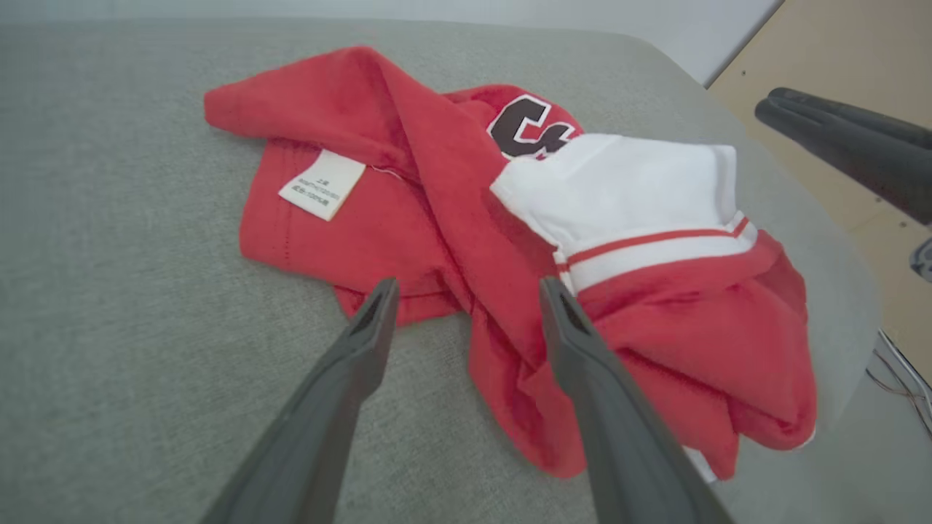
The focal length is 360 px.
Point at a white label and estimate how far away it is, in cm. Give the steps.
Pixel: (318, 190)
Edge pixels: (306, 169), (347, 197)
Size in the image = √((347 - 306)² + (197 - 169)²) = 50 px
Physical size ≈ 2.5 cm
Depth = focal length × physical size / size in the image = 360 × 2.5 / 50 = 18.0 cm
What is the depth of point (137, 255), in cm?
13.9
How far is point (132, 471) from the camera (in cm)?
10.5
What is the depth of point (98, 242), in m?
0.138
